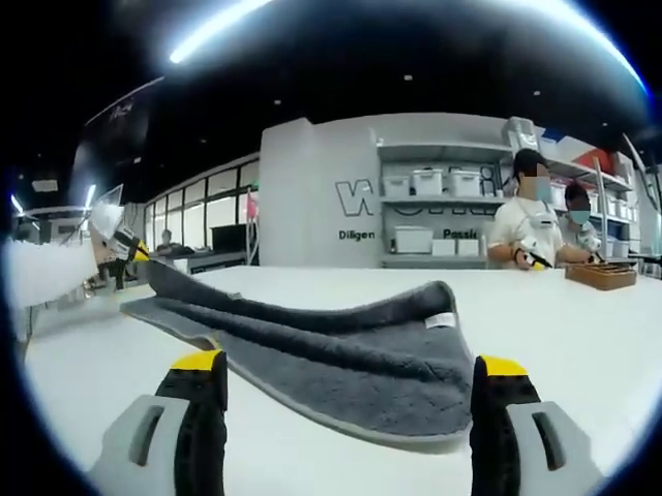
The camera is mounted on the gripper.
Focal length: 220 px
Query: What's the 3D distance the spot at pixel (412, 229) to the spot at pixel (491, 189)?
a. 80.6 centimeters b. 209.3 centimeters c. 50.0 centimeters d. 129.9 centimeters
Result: d. 129.9 centimeters
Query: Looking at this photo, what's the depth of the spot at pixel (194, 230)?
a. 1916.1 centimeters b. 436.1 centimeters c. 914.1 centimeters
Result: b. 436.1 centimeters
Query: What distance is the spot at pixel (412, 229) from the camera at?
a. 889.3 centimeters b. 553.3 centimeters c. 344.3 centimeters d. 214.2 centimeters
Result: d. 214.2 centimeters
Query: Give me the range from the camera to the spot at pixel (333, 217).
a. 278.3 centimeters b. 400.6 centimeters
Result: a. 278.3 centimeters
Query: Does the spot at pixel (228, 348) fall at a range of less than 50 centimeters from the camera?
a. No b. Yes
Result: b. Yes
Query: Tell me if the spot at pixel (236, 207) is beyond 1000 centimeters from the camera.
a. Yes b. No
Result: b. No
